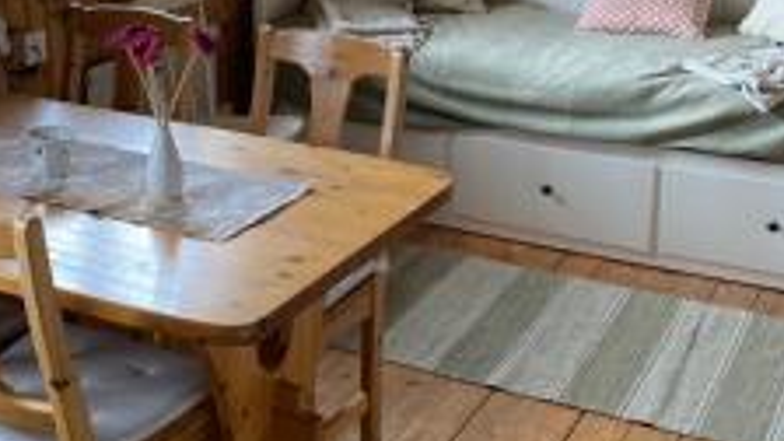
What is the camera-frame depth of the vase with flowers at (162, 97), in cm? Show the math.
Edge pixels: (161, 27), (154, 210)
Real size across the line of sight ~ 34.0 cm
Apparent size = sqrt((161 - 154)**2 + (210 - 27)**2) = 183 px
Focal length ~ 1360 px
Depth = focal length * real size / apparent size = 1360 * 34.0 / 183 = 252.7 cm
